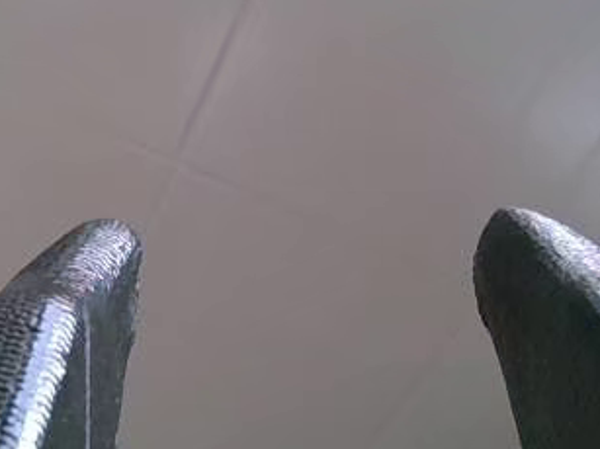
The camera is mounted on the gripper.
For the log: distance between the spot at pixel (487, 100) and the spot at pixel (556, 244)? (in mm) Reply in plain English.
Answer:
Roughly 338 millimetres in a straight line.
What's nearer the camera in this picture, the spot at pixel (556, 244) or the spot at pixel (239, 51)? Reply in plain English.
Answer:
That's the spot at pixel (556, 244).
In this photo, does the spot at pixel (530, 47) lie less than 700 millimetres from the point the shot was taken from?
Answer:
yes
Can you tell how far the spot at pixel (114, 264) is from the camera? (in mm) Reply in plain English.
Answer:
Somewhere near 87 millimetres.
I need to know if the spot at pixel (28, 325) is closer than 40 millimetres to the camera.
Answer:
no
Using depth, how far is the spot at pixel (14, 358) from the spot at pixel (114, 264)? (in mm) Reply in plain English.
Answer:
Approximately 23 millimetres.
